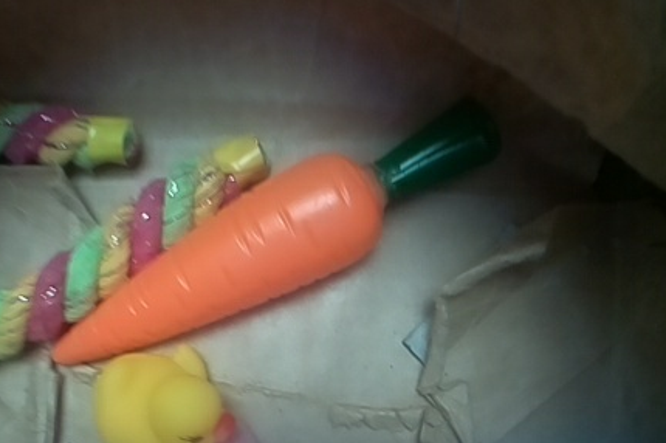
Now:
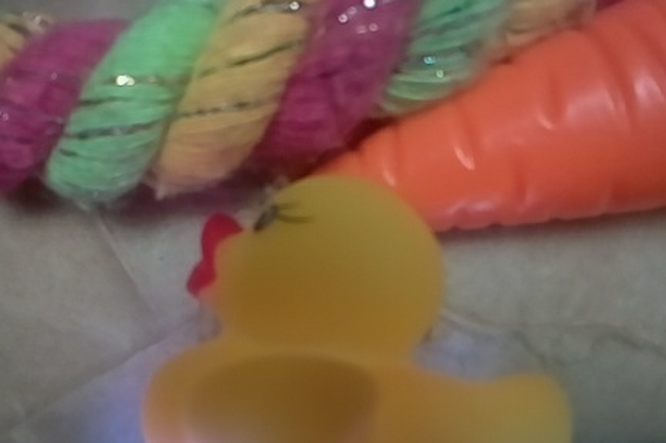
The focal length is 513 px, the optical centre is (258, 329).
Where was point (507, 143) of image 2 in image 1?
[106, 326]
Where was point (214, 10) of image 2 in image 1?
[2, 301]
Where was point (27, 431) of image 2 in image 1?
out of view
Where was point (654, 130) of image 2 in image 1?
[146, 314]
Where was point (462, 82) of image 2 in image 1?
[87, 309]
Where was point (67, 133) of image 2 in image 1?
out of view
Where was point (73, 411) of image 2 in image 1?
out of view
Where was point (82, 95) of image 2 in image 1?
out of view
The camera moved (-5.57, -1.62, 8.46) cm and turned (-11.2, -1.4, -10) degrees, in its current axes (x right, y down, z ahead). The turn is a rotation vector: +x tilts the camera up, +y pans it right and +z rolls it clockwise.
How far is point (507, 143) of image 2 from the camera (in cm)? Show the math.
In image 1: (106, 326)
Lens distortion: too large to triangulate
Depth ≈ 4.5 cm
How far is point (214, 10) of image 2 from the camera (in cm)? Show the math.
In image 1: (2, 301)
Lens distortion: too large to triangulate
Depth ≈ 4.4 cm
